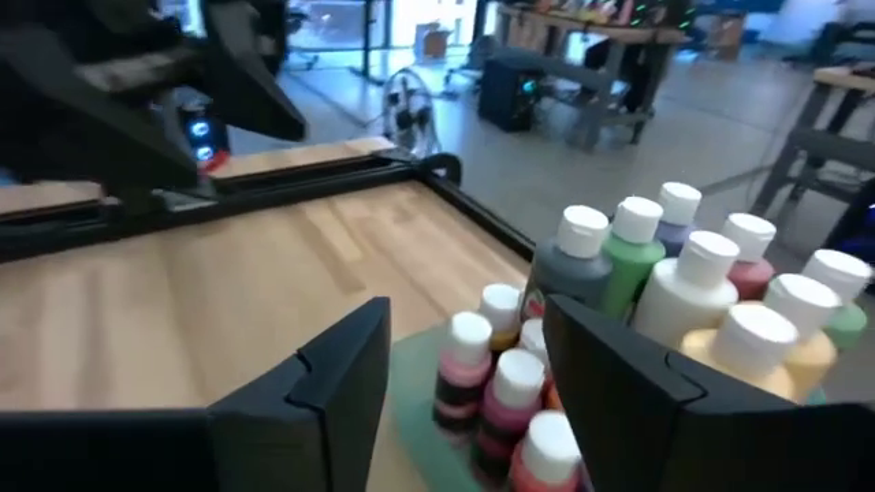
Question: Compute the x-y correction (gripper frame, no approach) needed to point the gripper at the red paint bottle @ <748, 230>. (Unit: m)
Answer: right 0.186 and down 0.035

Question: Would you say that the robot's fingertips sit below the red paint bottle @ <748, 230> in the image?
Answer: yes

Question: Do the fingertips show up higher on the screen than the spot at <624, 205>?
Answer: no

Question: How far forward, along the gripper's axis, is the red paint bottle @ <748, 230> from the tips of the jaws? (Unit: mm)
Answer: 164

